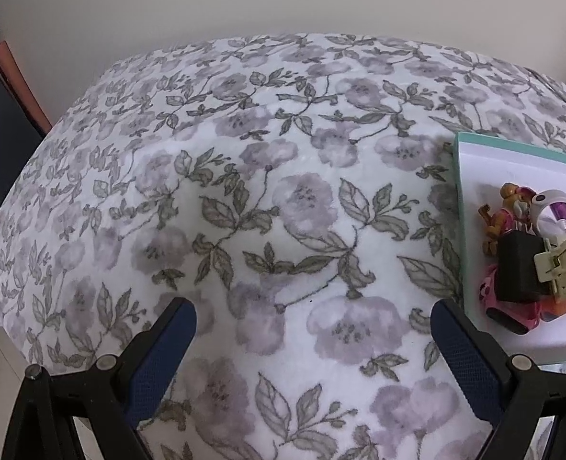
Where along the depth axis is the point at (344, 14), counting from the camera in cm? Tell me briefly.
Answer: 43.0 centimetres or so.
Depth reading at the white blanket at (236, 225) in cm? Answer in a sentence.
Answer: I'd say 28.7 centimetres.
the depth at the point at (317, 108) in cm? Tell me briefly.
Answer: 35.3 centimetres.
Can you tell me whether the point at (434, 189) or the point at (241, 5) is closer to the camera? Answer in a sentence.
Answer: The point at (434, 189) is closer.
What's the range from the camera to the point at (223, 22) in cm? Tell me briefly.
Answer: Somewhere near 51.8 centimetres.
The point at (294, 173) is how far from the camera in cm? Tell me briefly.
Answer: Somewhere near 30.6 centimetres.
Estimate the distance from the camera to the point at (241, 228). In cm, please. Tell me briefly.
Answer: About 28.5 centimetres from the camera.
